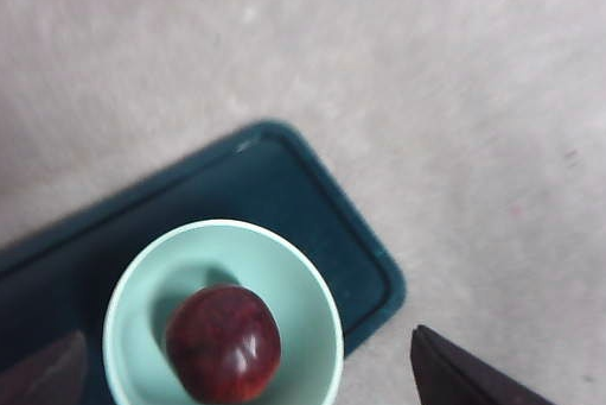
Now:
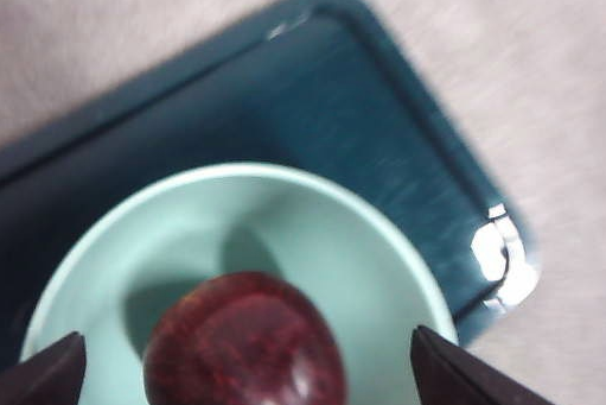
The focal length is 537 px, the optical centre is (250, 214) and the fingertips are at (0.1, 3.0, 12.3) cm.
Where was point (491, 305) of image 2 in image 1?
[377, 319]
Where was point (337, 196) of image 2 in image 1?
[275, 238]
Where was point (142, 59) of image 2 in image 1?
[158, 164]
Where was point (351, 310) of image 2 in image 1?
[285, 309]
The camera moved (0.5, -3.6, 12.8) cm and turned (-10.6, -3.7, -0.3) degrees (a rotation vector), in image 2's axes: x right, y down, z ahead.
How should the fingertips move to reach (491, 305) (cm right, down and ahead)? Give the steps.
Match in image 1: (377, 319)
Lens distortion: small
Corrected for the turn = (377, 319) rotated by (10.6, 3.7, 0.3) degrees = (411, 220)
Parallax in y = 220 − 305 = -85 px
Pixels from centre = 220 − 214 = 6 px
Depth = (focal length × move down − pixels from centre × move ahead) / parallax = (537 × (-3.6) − 6 × 12.8) / (-85) = (-1933.2 − 76.8) / (-85) = -2010 / (-85) = 23.6 cm
Right of the camera = (x − centre x) × depth / focal length = (491 − 250) × 23.6 / 537 = 10.6 cm
Down from the camera = (y − centre y) × depth / focal length = (305 − 214) × 23.6 / 537 = 4.0 cm
From the fingertips = (right, down, depth) − fingertips = (10.6, 4.0, 23.6) − (0.1, 3.0, 12.3) = (10.5, 1.0, 11.3) cm
Would closing now pinch that exact spot? no
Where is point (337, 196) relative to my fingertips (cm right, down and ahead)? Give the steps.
Match in image 1: (275, 238)
Lens distortion: small
Corrected for the turn = (275, 238) rotated by (10.6, 3.7, 0.3) degrees = (311, 138)
Parallax in y = 138 − 196 = -58 px
Pixels from centre = 138 − 214 = -76 px
Depth = (focal length × move down − pixels from centre × move ahead) / parallax = (537 × (-3.6) − (-76) × 12.8) / (-58) = (-1933.2 − (-972.8)) / (-58) = -960.4 / (-58) = 16.6 cm
Right of the camera = (x − centre x) × depth / focal length = (337 − 250) × 16.6 / 537 = 2.7 cm
Down from the camera = (y − centre y) × depth / focal length = (196 − 214) × 16.6 / 537 = -0.6 cm
From the fingertips = (right, down, depth) − fingertips = (2.7, -0.6, 16.6) − (0.1, 3.0, 12.3) = (2.6, -3.6, 4.3) cm
Would closing now pinch that exact spot? no
